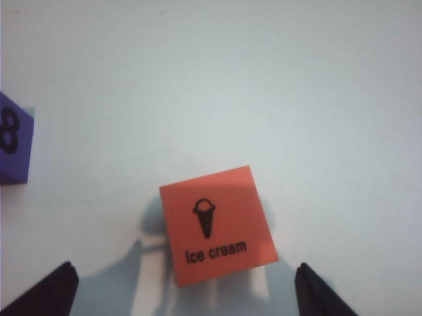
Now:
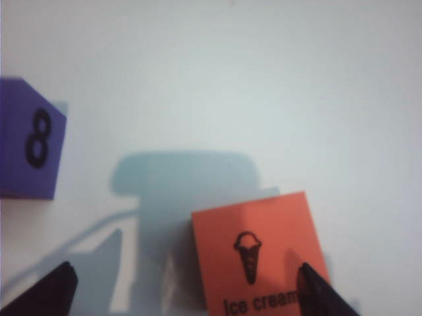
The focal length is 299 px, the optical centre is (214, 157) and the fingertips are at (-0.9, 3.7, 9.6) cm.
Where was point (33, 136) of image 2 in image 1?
[3, 128]
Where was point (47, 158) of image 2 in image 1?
[18, 147]
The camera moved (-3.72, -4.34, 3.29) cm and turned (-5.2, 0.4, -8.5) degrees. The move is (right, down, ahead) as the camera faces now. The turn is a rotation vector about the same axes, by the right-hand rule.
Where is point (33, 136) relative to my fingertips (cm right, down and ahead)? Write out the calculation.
In image 1: (3, 128)
Lens distortion: small
Corrected for the turn = (3, 128) rotated by (5.2, -0.4, 8.5) degrees = (5, 68)
Parallax in y = 68 - 136 = -68 px
Pixels from centre = 68 - 157 = -89 px
Depth = (focal length × move down - pixels from centre × move ahead) / parallax = (299 × (-4.34) - (-89) × 3.29) / (-68) = (-1297.66 - (-292.81)) / (-68) = -1004.85 / (-68) = 14.8 cm
Right of the camera = (x - centre x) × depth / focal length = (33 - 214) × 14.8 / 299 = -9.0 cm
Down from the camera = (y - centre y) × depth / focal length = (136 - 157) × 14.8 / 299 = -1.0 cm
From the fingertips = (right, down, depth) - fingertips = (-9.0, -1.0, 14.8) - (-0.9, 3.7, 9.6) = (-8.1, -4.7, 5.2) cm
Between the fingers? no
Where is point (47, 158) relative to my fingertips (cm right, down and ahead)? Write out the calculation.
In image 1: (18, 147)
Lens distortion: small
Corrected for the turn = (18, 147) rotated by (5.2, -0.4, 8.5) degrees = (18, 90)
Parallax in y = 90 - 158 = -68 px
Pixels from centre = 90 - 157 = -67 px
Depth = (focal length × move down - pixels from centre × move ahead) / parallax = (299 × (-4.34) - (-67) × 3.29) / (-68) = (-1297.66 - (-220.43)) / (-68) = -1077.23 / (-68) = 15.8 cm
Right of the camera = (x - centre x) × depth / focal length = (47 - 214) × 15.8 / 299 = -8.8 cm
Down from the camera = (y - centre y) × depth / focal length = (158 - 157) × 15.8 / 299 = 0.1 cm
From the fingertips = (right, down, depth) - fingertips = (-8.8, 0.1, 15.8) - (-0.9, 3.7, 9.6) = (-7.9, -3.6, 6.2) cm
Between the fingers? no
